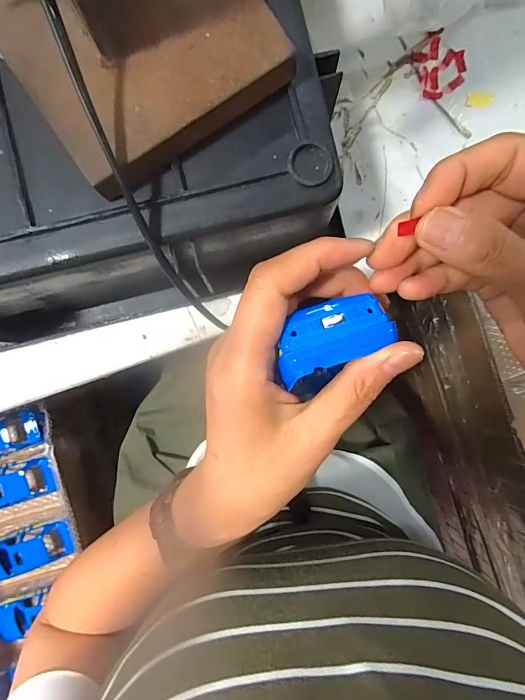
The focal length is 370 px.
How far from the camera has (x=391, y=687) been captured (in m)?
0.16

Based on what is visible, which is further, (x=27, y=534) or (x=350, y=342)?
(x=27, y=534)

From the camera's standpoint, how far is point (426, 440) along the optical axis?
0.66 meters

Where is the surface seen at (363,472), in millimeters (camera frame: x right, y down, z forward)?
(107, 130, 399)

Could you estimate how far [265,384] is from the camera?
14.3 centimetres

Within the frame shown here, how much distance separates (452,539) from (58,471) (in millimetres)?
654

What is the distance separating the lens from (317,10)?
10.15 inches

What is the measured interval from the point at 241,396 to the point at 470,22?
0.31 m

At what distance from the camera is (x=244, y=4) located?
0.501 ft

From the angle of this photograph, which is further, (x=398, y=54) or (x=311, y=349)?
(x=398, y=54)

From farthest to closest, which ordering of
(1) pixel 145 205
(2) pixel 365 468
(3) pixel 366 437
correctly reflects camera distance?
(3) pixel 366 437 > (2) pixel 365 468 > (1) pixel 145 205

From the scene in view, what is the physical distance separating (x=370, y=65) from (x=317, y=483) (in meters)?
0.35

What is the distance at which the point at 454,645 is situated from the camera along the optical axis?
0.586ft

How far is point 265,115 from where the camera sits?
171 millimetres

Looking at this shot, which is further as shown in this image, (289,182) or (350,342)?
(289,182)

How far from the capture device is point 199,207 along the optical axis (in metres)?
0.17

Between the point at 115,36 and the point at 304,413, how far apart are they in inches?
6.70

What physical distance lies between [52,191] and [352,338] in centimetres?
14.8

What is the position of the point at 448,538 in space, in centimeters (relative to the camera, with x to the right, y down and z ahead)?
(33.5, 33.9, 67.5)

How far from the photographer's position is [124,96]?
0.15 m

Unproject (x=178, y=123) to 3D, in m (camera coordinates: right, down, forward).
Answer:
(-0.034, -0.092, 0.153)

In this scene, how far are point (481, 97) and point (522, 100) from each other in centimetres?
3.0

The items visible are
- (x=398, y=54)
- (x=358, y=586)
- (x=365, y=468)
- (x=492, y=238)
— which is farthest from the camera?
(x=365, y=468)
